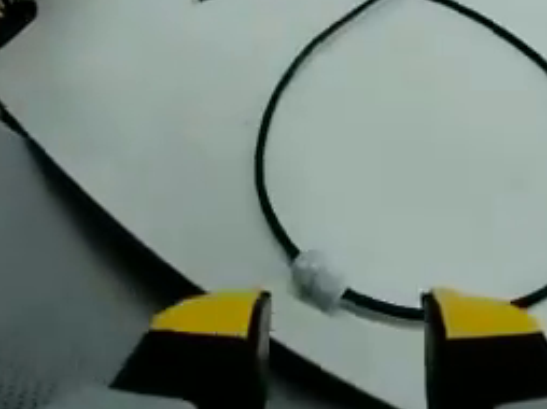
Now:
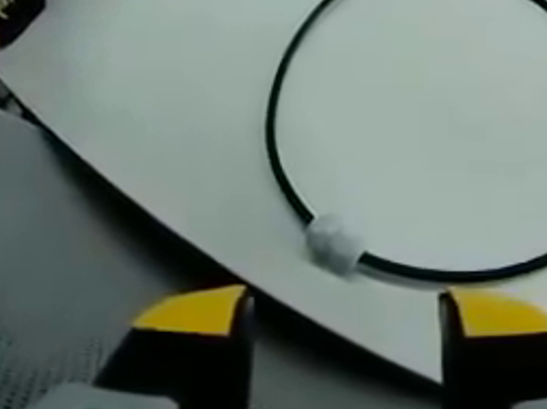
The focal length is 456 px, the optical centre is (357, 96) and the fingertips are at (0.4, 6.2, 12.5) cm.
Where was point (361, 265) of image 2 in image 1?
[344, 301]
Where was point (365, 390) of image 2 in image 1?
out of view
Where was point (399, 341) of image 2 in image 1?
[379, 376]
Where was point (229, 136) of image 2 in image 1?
[217, 164]
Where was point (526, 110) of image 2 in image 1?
[508, 156]
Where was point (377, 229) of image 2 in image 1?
[361, 266]
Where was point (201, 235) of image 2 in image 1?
[183, 261]
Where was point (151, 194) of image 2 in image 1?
[134, 215]
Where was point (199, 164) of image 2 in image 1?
[186, 191]
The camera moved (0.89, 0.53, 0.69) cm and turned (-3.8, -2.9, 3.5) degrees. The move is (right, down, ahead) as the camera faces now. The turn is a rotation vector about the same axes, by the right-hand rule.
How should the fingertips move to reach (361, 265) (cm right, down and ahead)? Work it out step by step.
Same point in image 1: (344, 301)
Lens distortion: significant, but it mostly cancels in the depth
Corrected for the turn = (344, 301) rotated by (3.8, 2.9, -3.5) degrees = (378, 265)
Disparity in x = 378 - 361 = 17 px
Pixels from centre = 378 - 357 = 21 px
Depth = (focal length * move right - pixels from centre * move ahead) / disparity = (456 * 0.89 - 21 * 0.69) / 17 = (405.84 - 14.49) / 17 = 391.35 / 17 = 23.0 cm
Right of the camera: about 0.2 cm
Down from the camera: about 9.0 cm
Offset = (right, down, depth) - fingertips = (0.2, 9.0, 23.0) - (0.4, 6.2, 12.5) = (-0.2, 2.8, 10.5) cm
Is that point where the fingertips would close? no
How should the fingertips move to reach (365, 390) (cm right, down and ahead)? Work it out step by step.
Same point in image 1: out of view, so can't triangulate
Estimated depth: about 18.3 cm
Right of the camera: about 0.4 cm
Down from the camera: about 13.9 cm
Offset = (right, down, depth) - fingertips = (0.4, 13.9, 18.3) - (0.4, 6.2, 12.5) = (0.0, 7.7, 5.8) cm
Is that point where the fingertips would close? no
